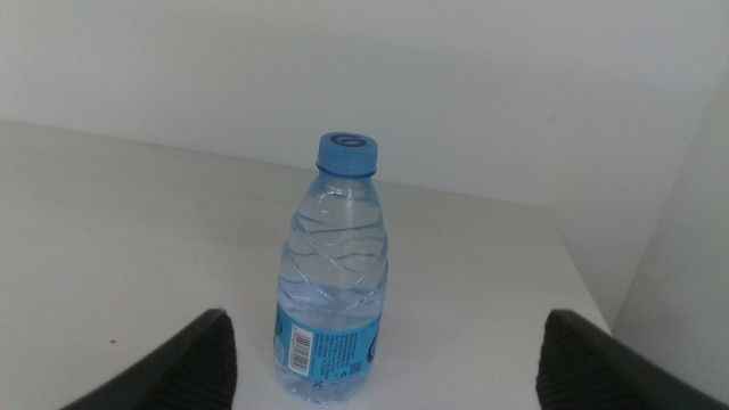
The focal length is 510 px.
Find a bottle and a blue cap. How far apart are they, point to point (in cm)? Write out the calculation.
Bottle: pixel (333, 278), depth ~ 27.7 cm
Blue cap: pixel (347, 149), depth ~ 26.7 cm
Offset across the image ~ 6.9 cm
Depth offset = 27.7 - 26.7 = 1.0 cm
Straight-line distance = sqrt(offset across the image**2 + depth offset**2) = sqrt(6.9**2 + 1.0**2) = 7.0 cm
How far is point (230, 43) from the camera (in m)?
0.609
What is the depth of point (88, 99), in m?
0.653
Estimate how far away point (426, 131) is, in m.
0.632
